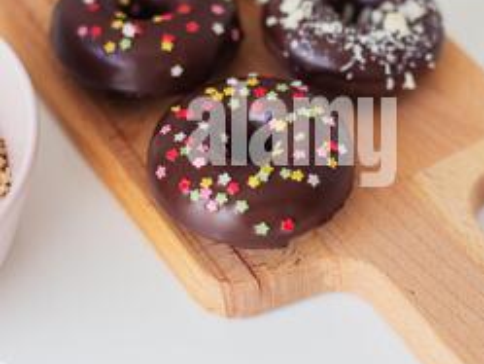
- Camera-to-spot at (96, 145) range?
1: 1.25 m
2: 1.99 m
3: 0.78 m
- 3
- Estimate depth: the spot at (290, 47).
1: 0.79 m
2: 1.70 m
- 1
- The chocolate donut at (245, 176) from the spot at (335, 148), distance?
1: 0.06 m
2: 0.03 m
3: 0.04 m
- 3
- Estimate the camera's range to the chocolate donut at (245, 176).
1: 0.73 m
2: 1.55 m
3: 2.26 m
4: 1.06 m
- 1
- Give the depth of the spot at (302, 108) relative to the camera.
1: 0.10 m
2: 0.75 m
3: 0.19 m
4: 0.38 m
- 2
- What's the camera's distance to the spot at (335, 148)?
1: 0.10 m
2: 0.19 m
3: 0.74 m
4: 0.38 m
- 3
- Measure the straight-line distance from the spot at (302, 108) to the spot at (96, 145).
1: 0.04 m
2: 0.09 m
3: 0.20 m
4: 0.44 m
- 2
